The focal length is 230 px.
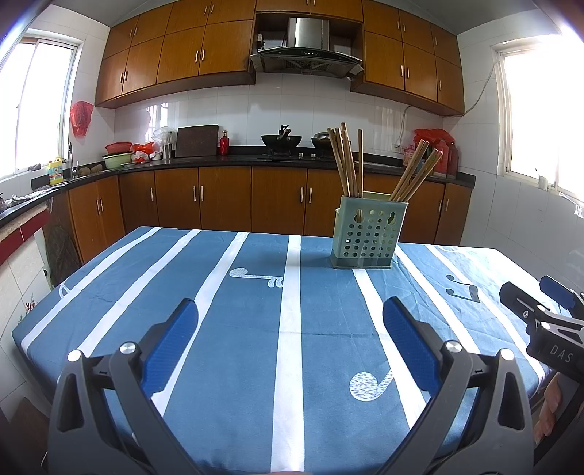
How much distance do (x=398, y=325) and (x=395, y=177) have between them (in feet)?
5.26

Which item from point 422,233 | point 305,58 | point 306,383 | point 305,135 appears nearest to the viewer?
point 306,383

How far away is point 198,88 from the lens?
1.61 metres

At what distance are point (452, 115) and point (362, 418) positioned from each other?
8.310 feet

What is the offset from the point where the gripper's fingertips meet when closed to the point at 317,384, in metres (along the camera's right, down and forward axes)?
(0.026, 0.113, 0.062)

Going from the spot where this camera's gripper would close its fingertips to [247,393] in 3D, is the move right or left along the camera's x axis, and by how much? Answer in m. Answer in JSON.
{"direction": "left", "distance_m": 0.042}

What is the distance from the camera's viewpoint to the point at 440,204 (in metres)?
1.53

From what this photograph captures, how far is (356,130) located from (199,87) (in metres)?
1.50

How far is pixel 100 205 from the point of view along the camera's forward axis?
117.1 centimetres

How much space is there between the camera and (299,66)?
143.4 centimetres

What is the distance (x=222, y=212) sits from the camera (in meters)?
1.50

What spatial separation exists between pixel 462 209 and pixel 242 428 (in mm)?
2142

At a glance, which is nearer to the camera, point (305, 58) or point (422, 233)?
point (305, 58)

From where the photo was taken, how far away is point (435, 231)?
63.81 inches

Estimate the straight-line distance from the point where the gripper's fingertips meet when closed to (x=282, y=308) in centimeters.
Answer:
18.6

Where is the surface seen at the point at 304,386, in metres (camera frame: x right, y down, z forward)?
(0.014, 0.148, 0.189)

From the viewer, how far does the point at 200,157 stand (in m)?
1.68

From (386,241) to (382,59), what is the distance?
1764 mm

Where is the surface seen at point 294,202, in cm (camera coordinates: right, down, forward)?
(2.1, -24.3, 150.4)

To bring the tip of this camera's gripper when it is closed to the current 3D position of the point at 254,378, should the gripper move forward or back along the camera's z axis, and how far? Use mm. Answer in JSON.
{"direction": "forward", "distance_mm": 64}

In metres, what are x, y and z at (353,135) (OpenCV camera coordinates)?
(0.563, -0.943, 1.840)

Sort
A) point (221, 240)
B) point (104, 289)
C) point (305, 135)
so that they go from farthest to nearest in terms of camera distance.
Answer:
point (305, 135) > point (221, 240) > point (104, 289)

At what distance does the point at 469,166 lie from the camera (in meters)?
1.49

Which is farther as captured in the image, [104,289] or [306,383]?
[104,289]

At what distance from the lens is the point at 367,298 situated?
333 millimetres

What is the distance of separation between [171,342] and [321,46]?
1.98 m

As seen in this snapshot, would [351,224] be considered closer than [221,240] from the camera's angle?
Yes
